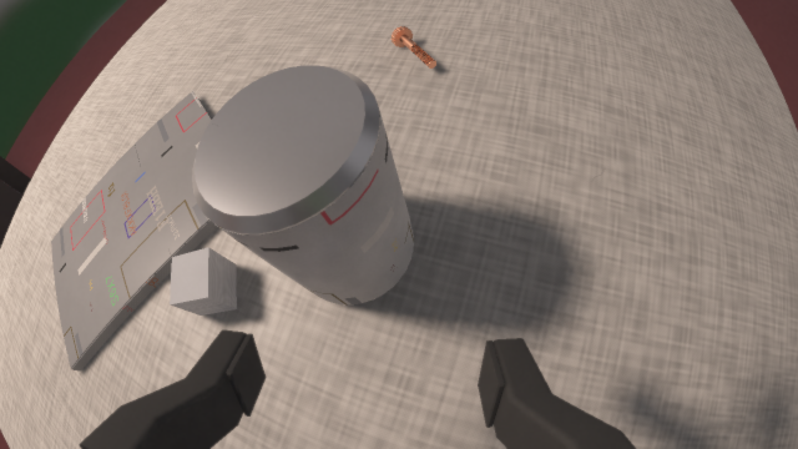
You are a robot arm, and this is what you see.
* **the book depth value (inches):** 9.2
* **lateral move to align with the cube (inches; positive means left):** +4.2
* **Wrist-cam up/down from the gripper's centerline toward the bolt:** up
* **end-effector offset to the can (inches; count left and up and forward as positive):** +0.7, +1.7, +1.0
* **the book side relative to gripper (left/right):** left
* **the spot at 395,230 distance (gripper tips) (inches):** 2.8
